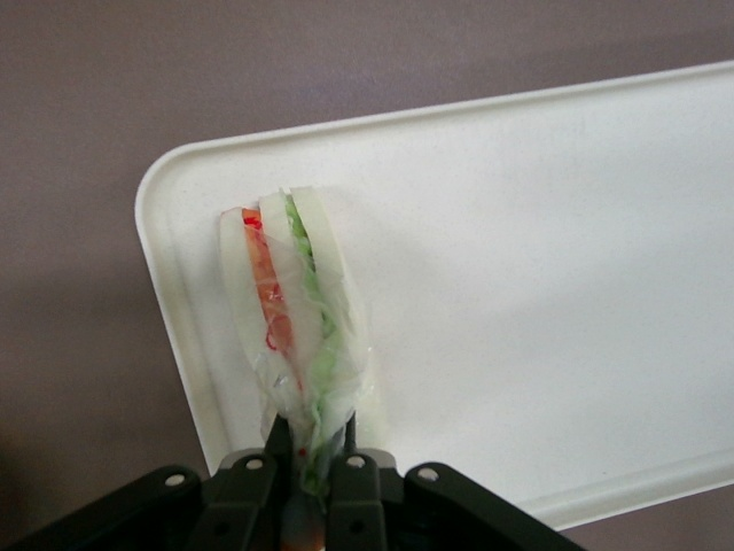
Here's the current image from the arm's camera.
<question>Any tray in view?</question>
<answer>yes</answer>
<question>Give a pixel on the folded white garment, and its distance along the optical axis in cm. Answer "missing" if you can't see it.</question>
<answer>missing</answer>
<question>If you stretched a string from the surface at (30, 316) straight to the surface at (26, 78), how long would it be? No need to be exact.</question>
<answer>roughly 11 centimetres</answer>
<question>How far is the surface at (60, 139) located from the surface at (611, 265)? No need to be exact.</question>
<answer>roughly 30 centimetres</answer>
